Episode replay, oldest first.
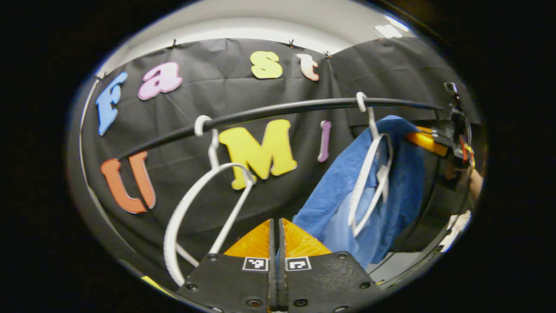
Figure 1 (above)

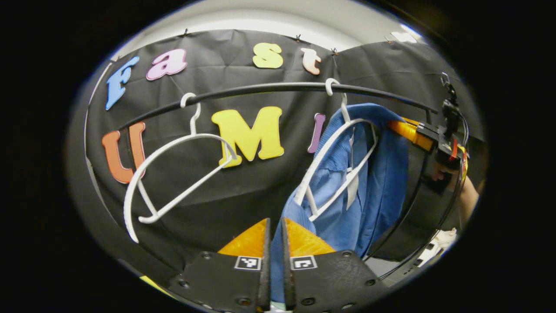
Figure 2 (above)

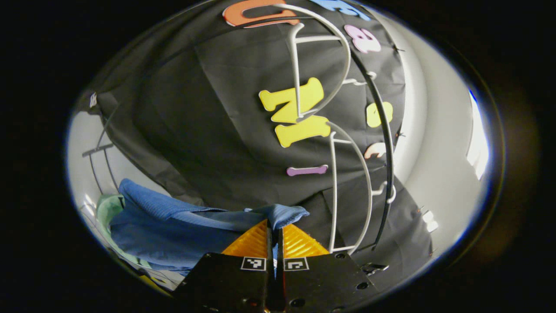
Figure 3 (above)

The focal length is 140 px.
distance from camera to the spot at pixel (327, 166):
0.83 m
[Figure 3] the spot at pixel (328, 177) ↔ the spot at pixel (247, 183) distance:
0.54 m
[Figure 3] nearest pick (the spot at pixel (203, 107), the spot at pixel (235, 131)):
The spot at pixel (203, 107)
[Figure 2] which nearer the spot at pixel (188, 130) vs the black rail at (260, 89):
The black rail at (260, 89)
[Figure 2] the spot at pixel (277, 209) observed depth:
0.74 m
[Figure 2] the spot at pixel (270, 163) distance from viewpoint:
0.69 m
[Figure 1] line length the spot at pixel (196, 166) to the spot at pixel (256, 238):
0.50 m
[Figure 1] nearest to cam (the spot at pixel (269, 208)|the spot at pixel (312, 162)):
The spot at pixel (269, 208)
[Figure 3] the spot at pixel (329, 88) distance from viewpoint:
0.54 m
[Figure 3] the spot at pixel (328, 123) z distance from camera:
0.65 m
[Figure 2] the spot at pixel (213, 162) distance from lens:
0.56 m
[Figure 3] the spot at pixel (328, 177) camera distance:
0.91 m
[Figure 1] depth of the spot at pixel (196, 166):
0.48 m
